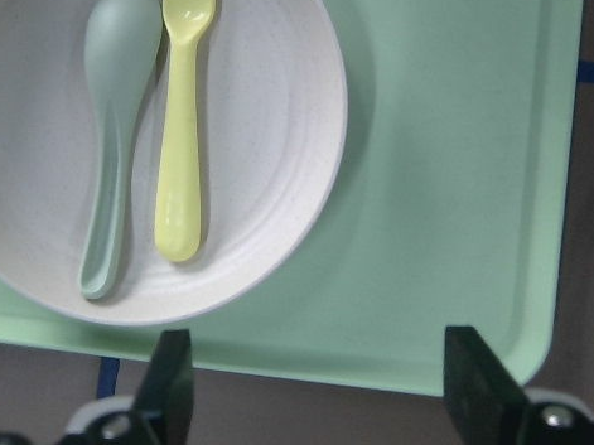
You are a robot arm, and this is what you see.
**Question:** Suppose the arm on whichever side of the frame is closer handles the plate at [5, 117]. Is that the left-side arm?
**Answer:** Yes

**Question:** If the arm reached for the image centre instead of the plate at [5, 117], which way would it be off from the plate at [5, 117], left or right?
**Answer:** Right

